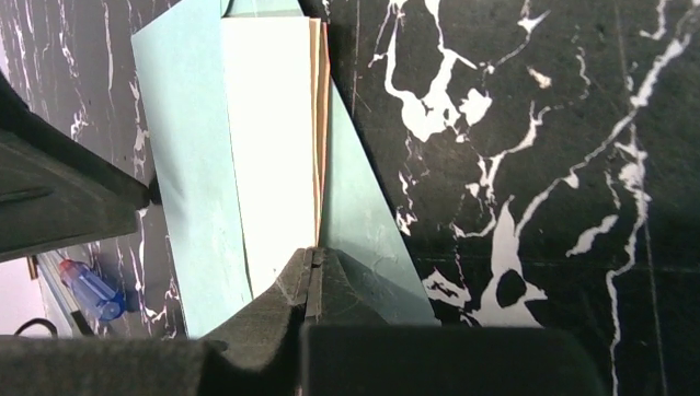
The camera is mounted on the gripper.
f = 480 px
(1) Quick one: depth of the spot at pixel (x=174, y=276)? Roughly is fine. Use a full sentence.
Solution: The spot at pixel (x=174, y=276) sits 26 centimeters from the camera.
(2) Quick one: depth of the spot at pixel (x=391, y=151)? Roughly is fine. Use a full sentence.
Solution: The spot at pixel (x=391, y=151) sits 13 centimeters from the camera.
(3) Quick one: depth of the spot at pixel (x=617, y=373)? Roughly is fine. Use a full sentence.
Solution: The spot at pixel (x=617, y=373) sits 9 centimeters from the camera.
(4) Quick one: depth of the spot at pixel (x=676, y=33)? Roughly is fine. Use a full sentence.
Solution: The spot at pixel (x=676, y=33) sits 8 centimeters from the camera.
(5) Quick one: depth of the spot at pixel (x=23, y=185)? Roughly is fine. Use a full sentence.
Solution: The spot at pixel (x=23, y=185) sits 18 centimeters from the camera.
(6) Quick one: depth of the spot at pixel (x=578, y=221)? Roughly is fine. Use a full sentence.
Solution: The spot at pixel (x=578, y=221) sits 9 centimeters from the camera.
